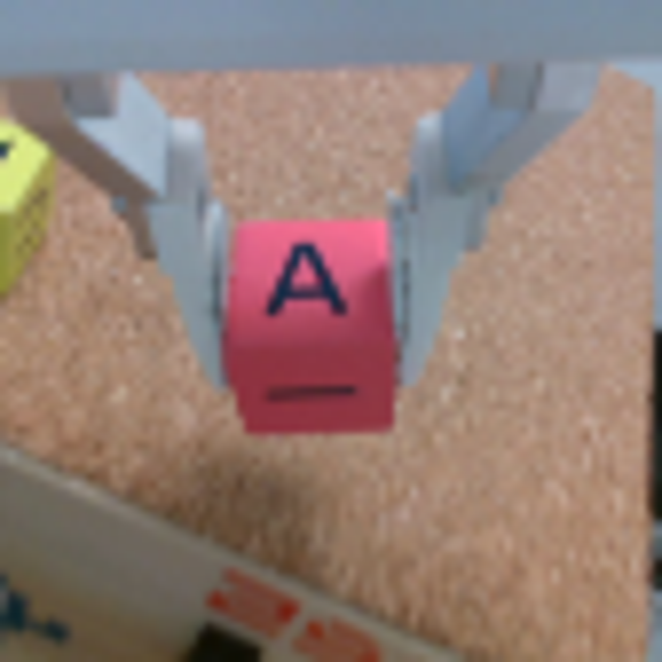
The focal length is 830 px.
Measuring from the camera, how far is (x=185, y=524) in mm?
229

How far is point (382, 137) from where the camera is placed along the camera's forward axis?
0.369 metres

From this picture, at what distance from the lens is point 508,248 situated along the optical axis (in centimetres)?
35.2

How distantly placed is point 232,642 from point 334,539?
0.057 metres

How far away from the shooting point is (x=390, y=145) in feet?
1.206

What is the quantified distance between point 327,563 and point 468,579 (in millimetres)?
44

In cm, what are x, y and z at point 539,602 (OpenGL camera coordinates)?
(6.0, -8.1, -24.8)

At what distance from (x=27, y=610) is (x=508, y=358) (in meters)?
0.195

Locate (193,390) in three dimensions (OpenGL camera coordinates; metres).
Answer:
(-0.045, -0.018, -0.256)

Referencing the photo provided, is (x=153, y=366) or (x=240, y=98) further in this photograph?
(x=240, y=98)

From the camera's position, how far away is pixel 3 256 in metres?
0.245

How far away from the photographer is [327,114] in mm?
367

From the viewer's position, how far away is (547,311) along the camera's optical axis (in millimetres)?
334

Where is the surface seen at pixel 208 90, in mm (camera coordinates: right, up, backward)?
(-55, 102, -350)

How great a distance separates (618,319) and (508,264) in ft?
0.167

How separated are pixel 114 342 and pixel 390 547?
10.4 cm

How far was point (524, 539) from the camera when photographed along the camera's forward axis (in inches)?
10.25

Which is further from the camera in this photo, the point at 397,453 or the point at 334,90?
the point at 334,90

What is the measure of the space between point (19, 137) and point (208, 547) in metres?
0.133

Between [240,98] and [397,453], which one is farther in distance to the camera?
[240,98]

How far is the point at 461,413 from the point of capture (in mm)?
285
